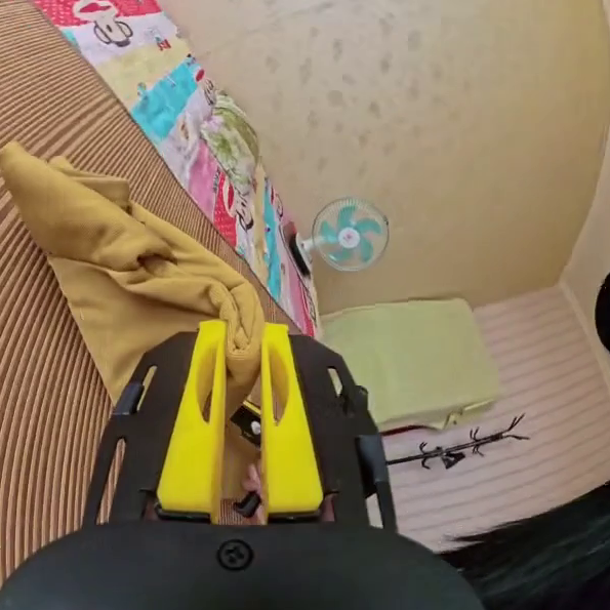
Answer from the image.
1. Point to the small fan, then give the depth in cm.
x=350, y=234, 166 centimeters
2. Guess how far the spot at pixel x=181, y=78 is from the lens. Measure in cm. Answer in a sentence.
The depth is 81 centimeters.
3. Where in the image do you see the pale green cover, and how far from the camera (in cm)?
x=408, y=361, 243 centimeters
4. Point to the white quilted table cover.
This image doesn't seem to have a white quilted table cover in it.
